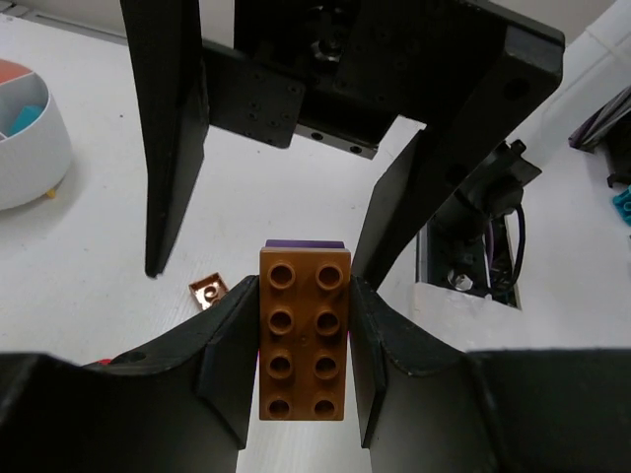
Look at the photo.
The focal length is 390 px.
The brown brick @ column 304, row 360 and the white tub @ column 25, row 148 are 36.7 cm apart.
The camera is separated from the brown brick @ column 304, row 360 by 13.7 cm.
The z-distance from the camera to the white tub @ column 25, row 148 is 35.4 cm.
The surface at column 498, row 181 lies at a distance from the surface at column 217, row 108 of about 31.2 cm.
As far as I can tell, the surface at column 286, row 293 is 13.4 cm from the camera.
Depth-wise, of the surface at column 418, row 284 and the surface at column 605, row 145, the nearer is the surface at column 418, row 284.
